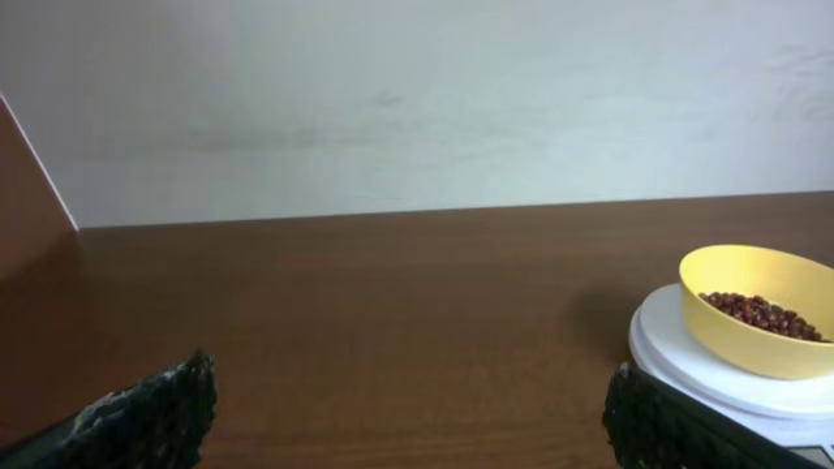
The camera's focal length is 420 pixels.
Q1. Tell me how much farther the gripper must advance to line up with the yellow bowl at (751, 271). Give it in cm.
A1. 23.7 cm

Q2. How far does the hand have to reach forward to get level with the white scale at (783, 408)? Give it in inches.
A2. 5.2 in

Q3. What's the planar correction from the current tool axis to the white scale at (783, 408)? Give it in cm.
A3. right by 24.6 cm, then down by 15.6 cm

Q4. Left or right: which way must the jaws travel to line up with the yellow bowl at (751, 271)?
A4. right

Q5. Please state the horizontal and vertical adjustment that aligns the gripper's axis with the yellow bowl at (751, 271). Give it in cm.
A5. right by 28.5 cm, then down by 11.3 cm

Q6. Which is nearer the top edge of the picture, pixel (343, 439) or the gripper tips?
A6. the gripper tips

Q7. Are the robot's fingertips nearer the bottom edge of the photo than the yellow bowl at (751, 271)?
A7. yes

